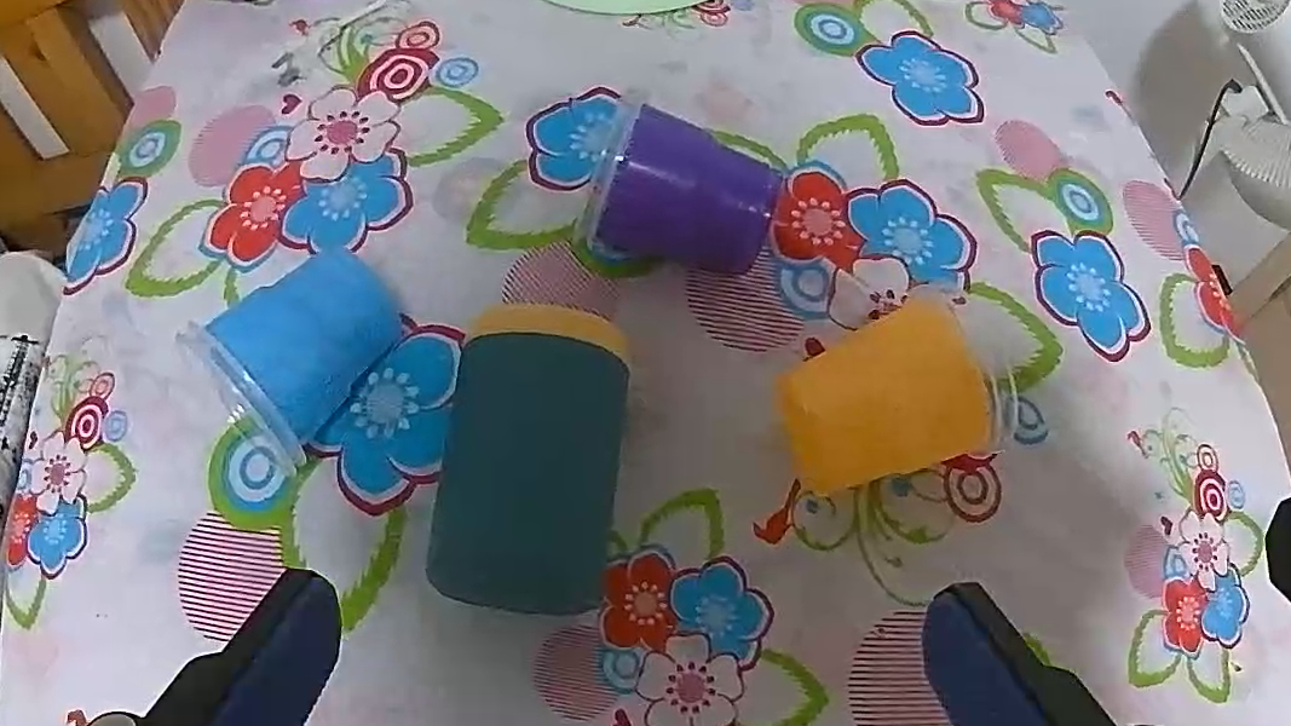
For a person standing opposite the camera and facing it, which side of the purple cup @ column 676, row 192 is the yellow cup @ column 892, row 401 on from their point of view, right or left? left
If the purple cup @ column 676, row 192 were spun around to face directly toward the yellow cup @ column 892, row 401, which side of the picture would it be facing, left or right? right
